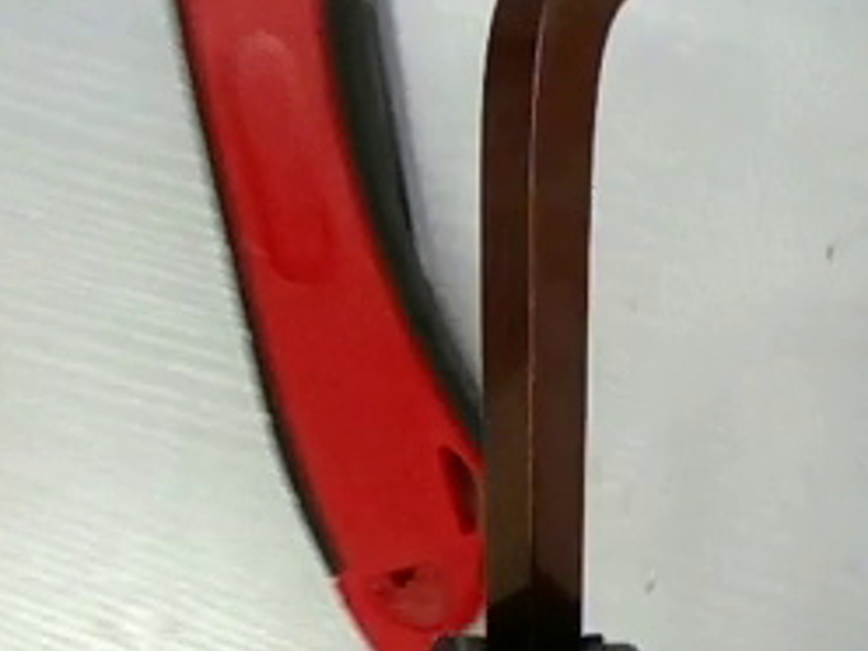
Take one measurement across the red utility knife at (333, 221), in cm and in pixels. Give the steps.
Actual size ≈ 3.1 cm
Edge pixels: (231, 250), (403, 202)
Size in the image = √((403 - 231)² + (250 - 202)²) = 179 px
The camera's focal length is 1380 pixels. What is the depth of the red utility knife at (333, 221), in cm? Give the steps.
Distance = focal length × actual size / size in the image = 1380 × 3.1 / 179 = 23.9 cm
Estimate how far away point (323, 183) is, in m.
0.235
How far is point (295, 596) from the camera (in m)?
0.267
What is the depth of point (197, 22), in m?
0.237
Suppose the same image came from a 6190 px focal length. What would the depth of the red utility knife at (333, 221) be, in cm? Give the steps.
Distance = focal length × actual size / size in the image = 6190 × 3.1 / 179 = 107.2 cm
